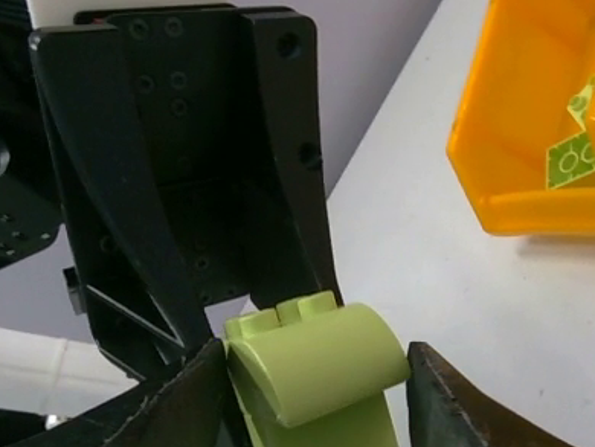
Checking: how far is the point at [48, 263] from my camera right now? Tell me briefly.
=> Looks like 738 mm.
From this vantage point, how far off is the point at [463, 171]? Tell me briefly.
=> About 380 mm.
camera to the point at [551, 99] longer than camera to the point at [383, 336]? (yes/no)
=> Yes.
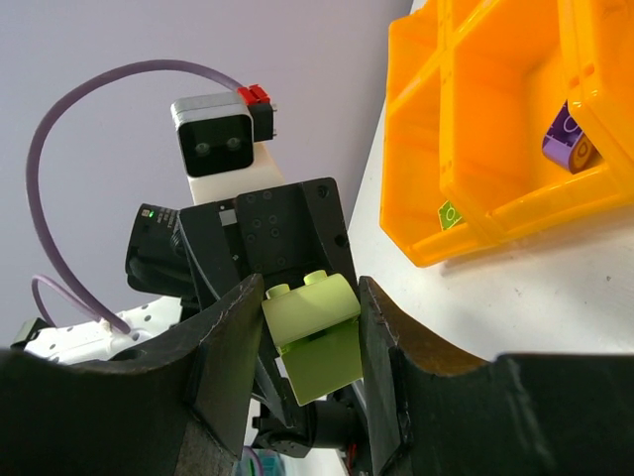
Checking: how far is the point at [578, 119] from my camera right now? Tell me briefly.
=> Looks like 212 mm.
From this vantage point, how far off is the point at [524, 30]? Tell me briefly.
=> About 315 mm.
